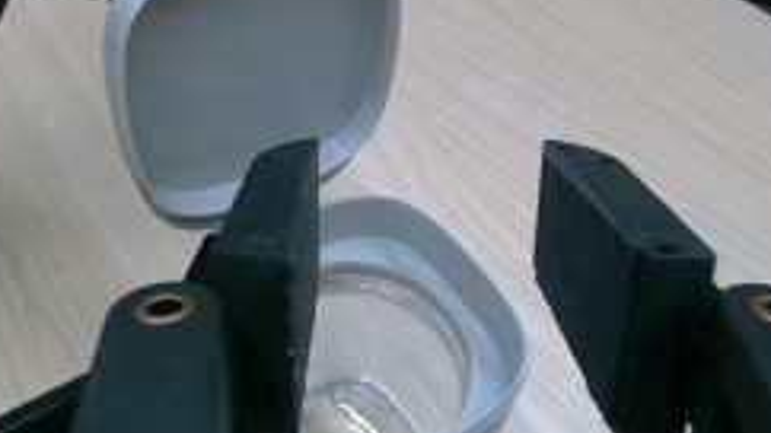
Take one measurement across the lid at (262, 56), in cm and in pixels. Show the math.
Real size ≈ 7.3 cm
Edges: (114, 106), (395, 12)
Apparent size = sqrt((395 - 114)^2 + (106 - 12)^2) = 296 px
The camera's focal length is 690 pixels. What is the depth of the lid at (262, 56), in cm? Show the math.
Depth = focal length * real size / apparent size = 690 * 7.3 / 296 = 17.0 cm
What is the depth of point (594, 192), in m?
0.089
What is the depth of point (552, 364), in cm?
28.2
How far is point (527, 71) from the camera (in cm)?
42.8
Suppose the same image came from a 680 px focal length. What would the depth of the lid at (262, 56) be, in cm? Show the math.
Depth = focal length * real size / apparent size = 680 * 7.3 / 296 = 16.8 cm
